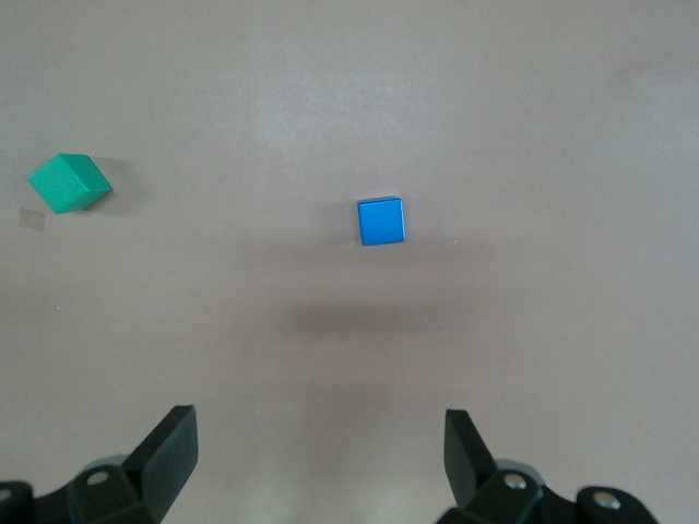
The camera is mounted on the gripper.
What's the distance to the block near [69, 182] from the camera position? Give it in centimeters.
~46.0 centimeters
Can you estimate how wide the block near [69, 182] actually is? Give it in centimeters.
~6.7 centimeters
